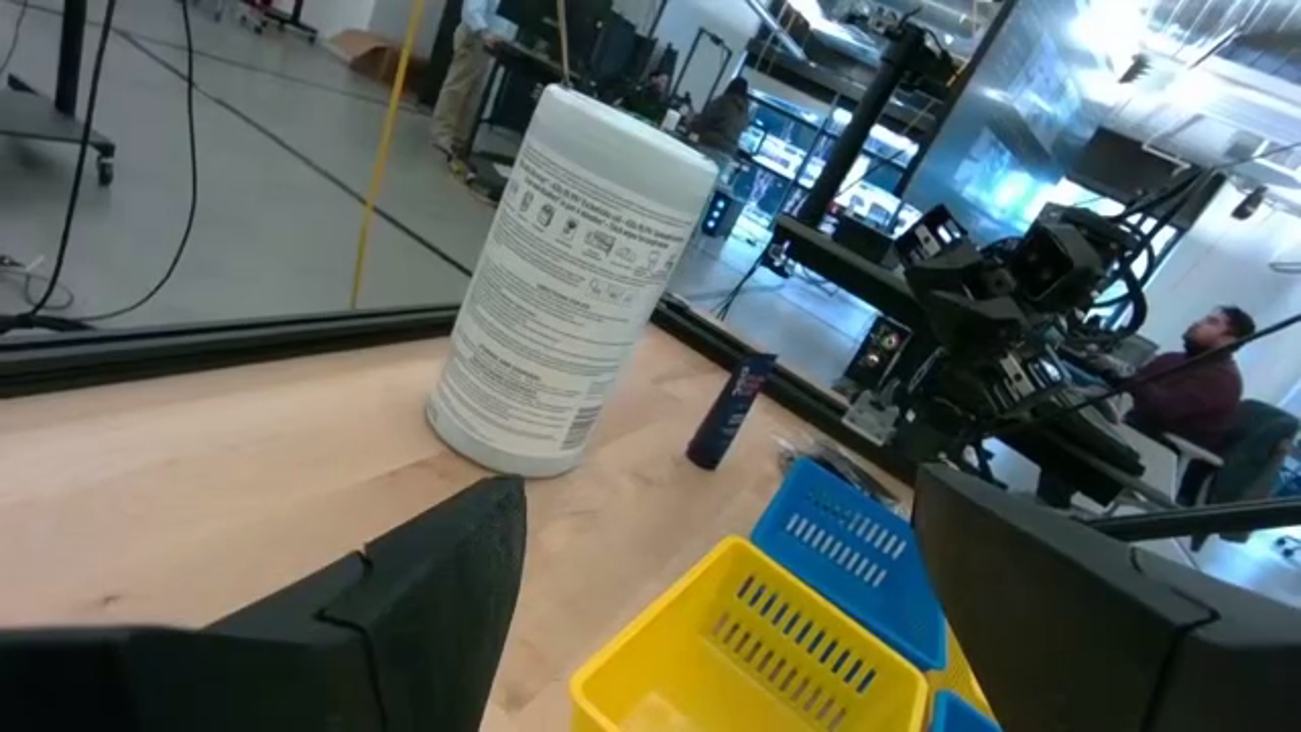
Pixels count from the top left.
(1) 4.3 centimeters wide hole, the white canister at (606, 190) pass or not
Yes or no?
Solution: No.
(2) Please, the length of the white canister at (606, 190)?
Solution: Approx. 21.0 centimeters.
(3) camera to the white canister at (606, 190) distance pls
Solution: Approx. 32.9 centimeters.
(4) Distance from the white canister at (606, 190) to the yellow tray at (742, 657)?
Solution: Approx. 24.6 centimeters.
